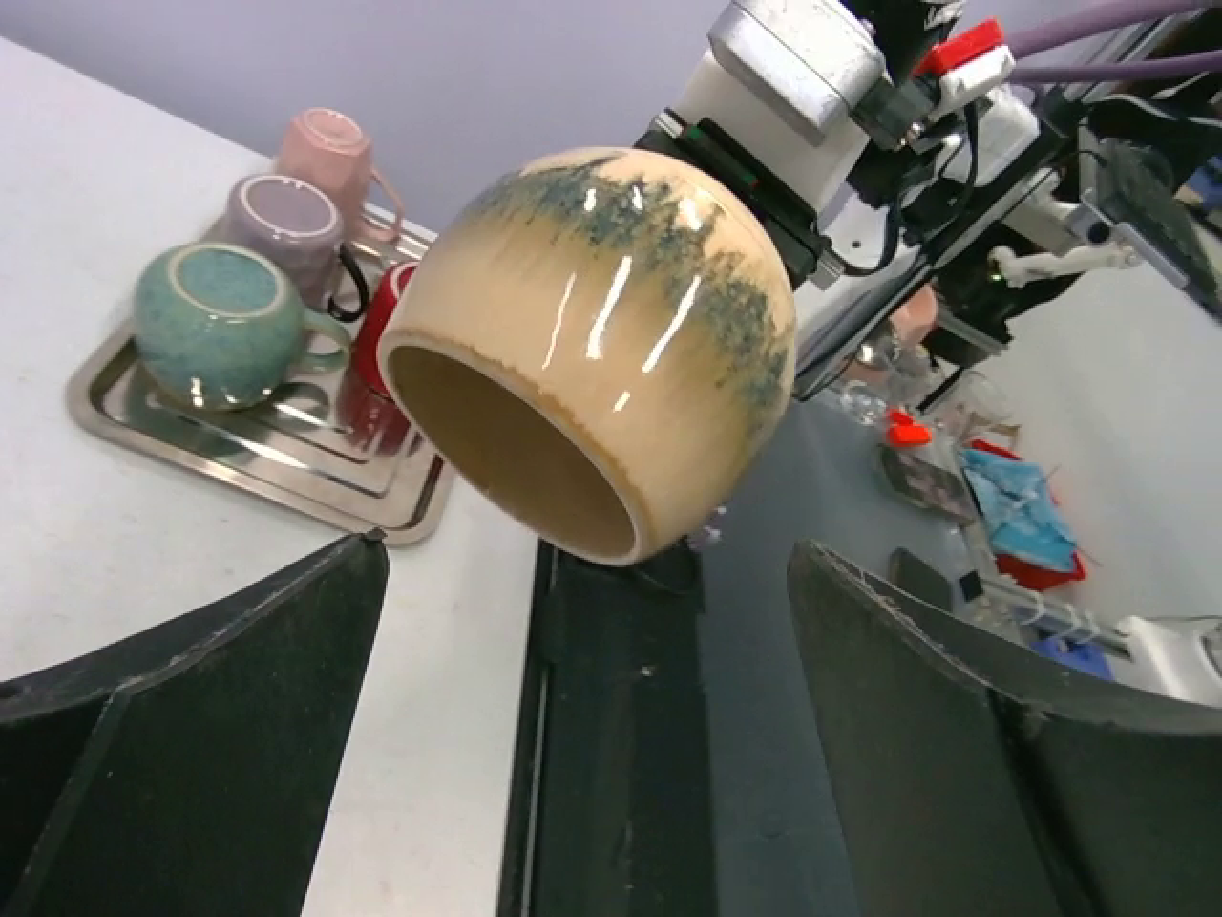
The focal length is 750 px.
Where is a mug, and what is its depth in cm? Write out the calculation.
Position in the image: (222, 319)
Opposite edges: (201, 242), (265, 398)
Span in pixels = sqrt((265 - 201)^2 + (398 - 242)^2) = 169 px
True span: about 11.0 cm
Depth = focal length * true span / span in pixels = 750 * 11.0 / 169 = 48.8 cm
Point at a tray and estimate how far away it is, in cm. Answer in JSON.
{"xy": [325, 449], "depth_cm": 55.9}
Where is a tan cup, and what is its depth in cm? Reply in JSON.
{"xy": [587, 342], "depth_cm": 17.6}
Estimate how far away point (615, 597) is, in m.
0.612
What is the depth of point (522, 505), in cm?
24.9
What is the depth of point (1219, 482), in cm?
191.1
